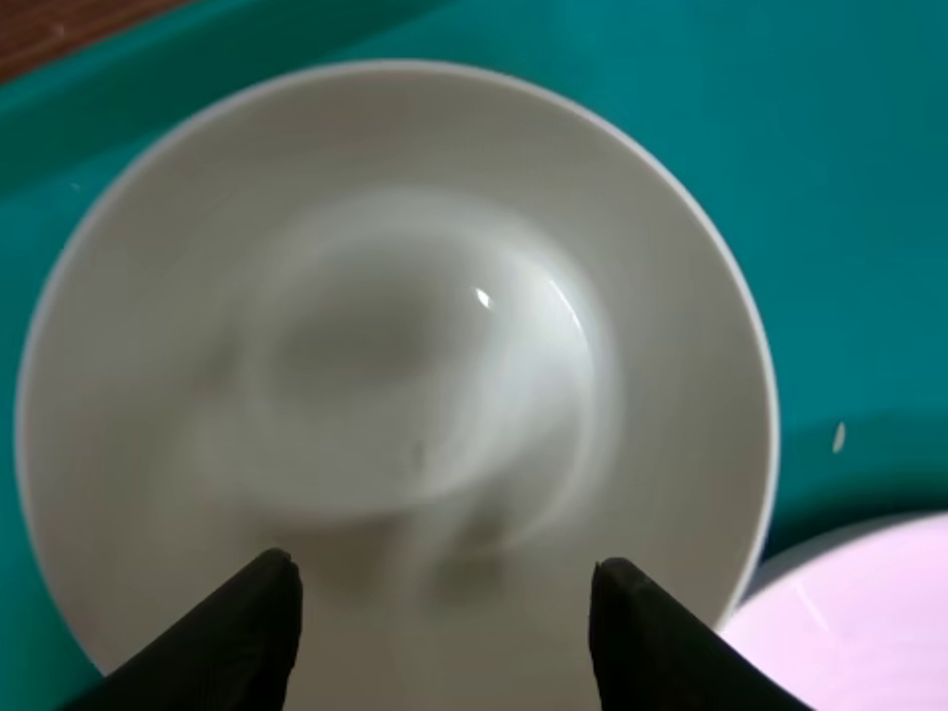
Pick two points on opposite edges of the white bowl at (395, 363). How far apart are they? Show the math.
Real span ≈ 11.8 cm
Edge pixels: (20, 385), (773, 385)
Span in pixels = 773 − 20 = 753 px
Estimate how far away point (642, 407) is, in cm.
13.3
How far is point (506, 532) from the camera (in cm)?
15.0
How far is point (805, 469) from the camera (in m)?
0.15
